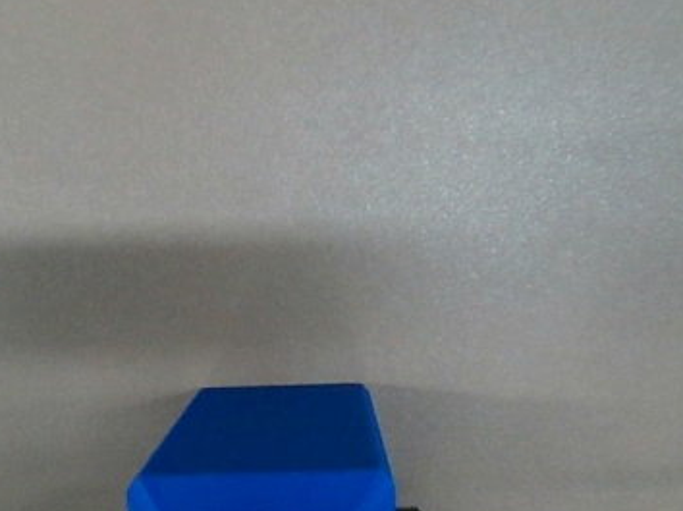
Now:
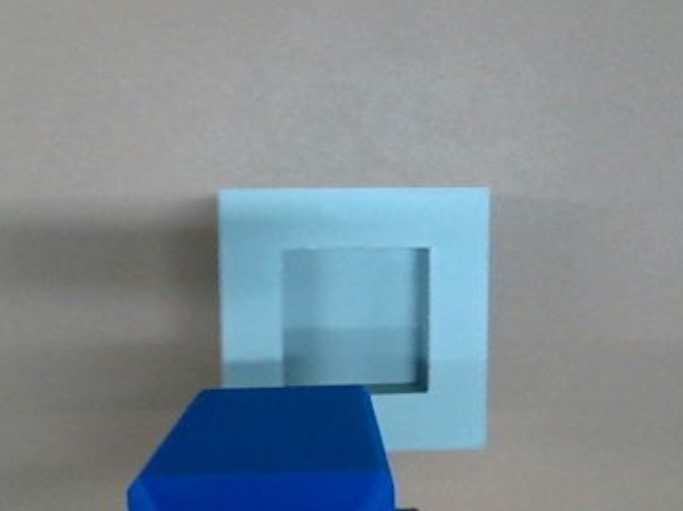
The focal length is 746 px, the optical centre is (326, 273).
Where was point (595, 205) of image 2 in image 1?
out of view
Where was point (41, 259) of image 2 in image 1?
[655, 242]
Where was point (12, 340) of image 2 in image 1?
[607, 376]
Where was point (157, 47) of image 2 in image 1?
out of view
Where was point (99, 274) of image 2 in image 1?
out of view
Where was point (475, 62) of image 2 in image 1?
out of view
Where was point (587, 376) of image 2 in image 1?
out of view
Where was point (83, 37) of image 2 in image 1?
out of view
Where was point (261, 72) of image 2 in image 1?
out of view
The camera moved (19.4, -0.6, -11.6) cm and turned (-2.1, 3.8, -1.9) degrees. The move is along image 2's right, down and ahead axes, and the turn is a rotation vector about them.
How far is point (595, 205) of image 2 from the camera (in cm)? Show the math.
Match in image 1: out of view, so can't triangulate
Depth by eye ≈ 33.4 cm
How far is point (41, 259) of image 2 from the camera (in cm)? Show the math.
Match in image 1: (655, 242)
Lens distortion: small
With the camera's turn undone = (655, 242) rotated by (2.1, -3.8, 1.9) degrees = (599, 226)
Shift in x = 599 - 41 = 558 px
Pixels from centre = 599 - 326 = 273 px
Depth = (focal length * move right - pixels from centre * move ahead) / shift = (746 * 19.4 - 273 * (-11.6)) / 558 = (14472.4 - (-3166.8)) / 558 = 17639.2 / 558 = 31.6 cm
